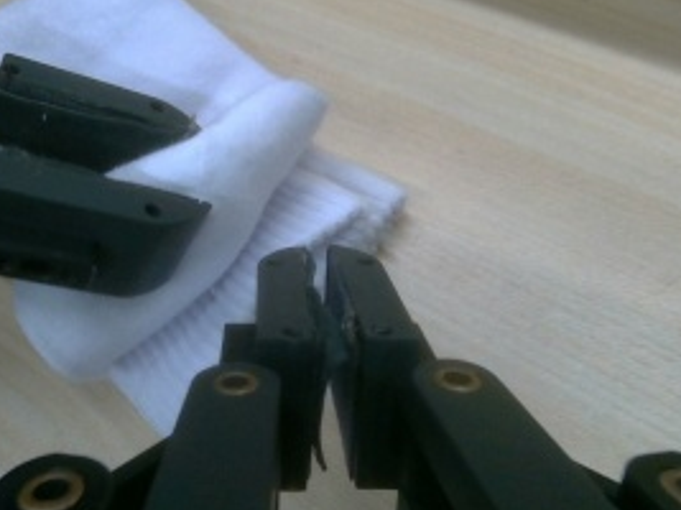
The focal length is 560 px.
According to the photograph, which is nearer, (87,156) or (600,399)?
(87,156)

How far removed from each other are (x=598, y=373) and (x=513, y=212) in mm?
42

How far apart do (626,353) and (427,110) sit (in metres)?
0.077

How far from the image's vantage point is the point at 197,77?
0.147 m

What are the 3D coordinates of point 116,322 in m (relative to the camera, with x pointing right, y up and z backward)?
(-0.049, -0.015, -0.116)

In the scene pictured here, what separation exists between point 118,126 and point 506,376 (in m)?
0.104

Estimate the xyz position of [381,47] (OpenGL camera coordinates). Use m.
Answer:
(0.011, 0.060, -0.163)

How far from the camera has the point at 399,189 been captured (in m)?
0.148

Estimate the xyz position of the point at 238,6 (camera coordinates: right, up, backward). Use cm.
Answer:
(-3.3, 7.9, -17.3)

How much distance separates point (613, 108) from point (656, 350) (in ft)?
0.199

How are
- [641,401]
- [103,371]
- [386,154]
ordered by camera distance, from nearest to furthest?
[103,371], [641,401], [386,154]

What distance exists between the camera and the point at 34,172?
0.090 metres

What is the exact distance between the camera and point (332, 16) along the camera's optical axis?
0.168 meters

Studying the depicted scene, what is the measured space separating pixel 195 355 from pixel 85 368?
0.030 meters

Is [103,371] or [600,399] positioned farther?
[600,399]

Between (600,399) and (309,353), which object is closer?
(309,353)

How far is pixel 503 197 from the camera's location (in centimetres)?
14.7

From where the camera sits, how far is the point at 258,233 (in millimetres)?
112

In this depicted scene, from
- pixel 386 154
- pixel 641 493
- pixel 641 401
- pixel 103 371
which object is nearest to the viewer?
pixel 641 493

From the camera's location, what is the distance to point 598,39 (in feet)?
0.510

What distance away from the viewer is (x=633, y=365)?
13.4 cm

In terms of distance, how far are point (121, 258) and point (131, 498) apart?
0.056 meters

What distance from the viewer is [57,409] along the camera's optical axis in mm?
145
